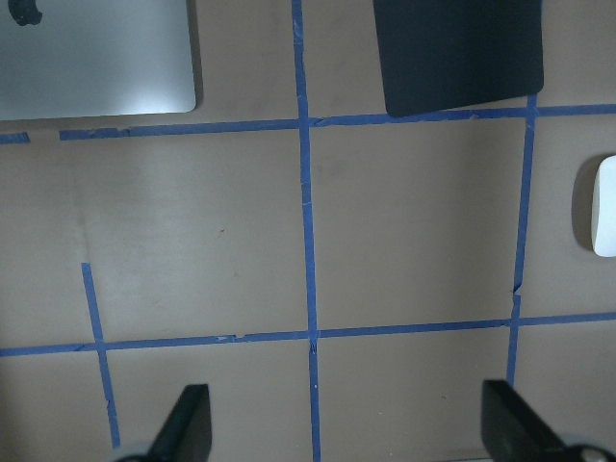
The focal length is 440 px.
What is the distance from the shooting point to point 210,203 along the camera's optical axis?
47.9cm

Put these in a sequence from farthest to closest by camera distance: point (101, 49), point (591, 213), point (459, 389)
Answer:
point (459, 389), point (591, 213), point (101, 49)

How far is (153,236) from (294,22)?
0.875 ft

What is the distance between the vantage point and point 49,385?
525 mm

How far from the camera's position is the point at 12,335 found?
508 millimetres

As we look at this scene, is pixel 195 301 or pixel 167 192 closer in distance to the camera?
pixel 167 192

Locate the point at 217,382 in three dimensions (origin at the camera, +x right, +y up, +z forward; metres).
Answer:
(-0.116, -0.185, 0.533)

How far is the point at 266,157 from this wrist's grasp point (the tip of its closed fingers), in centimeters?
34.3

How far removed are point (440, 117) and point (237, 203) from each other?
23.3 centimetres

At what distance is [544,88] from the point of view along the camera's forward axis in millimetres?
462

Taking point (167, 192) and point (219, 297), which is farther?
point (219, 297)

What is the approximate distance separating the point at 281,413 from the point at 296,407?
0.067ft

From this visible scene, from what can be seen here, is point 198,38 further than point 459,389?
No

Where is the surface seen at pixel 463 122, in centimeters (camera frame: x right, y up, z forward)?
(15.7, 11.1, 46.8)

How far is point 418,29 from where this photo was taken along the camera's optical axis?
1.452 feet

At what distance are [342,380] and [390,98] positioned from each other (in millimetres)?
331

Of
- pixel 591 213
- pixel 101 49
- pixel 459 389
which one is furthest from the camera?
pixel 459 389

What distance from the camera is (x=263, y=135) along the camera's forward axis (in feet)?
1.52

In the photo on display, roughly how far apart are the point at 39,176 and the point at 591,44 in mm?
588

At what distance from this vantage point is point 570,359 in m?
0.54

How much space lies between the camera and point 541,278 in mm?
515

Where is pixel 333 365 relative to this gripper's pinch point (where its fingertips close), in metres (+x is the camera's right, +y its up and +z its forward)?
(0.013, -0.104, 0.373)

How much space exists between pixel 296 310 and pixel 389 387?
0.15 metres

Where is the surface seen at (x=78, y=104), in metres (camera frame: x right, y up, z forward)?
(-0.235, 0.124, 0.443)

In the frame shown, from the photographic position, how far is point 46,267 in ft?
1.60

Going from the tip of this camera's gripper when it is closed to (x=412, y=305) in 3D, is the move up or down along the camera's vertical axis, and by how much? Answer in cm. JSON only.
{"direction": "down", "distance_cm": 3.0}

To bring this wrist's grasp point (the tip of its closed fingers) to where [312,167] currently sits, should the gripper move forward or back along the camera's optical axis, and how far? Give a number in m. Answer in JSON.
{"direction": "forward", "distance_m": 0.314}
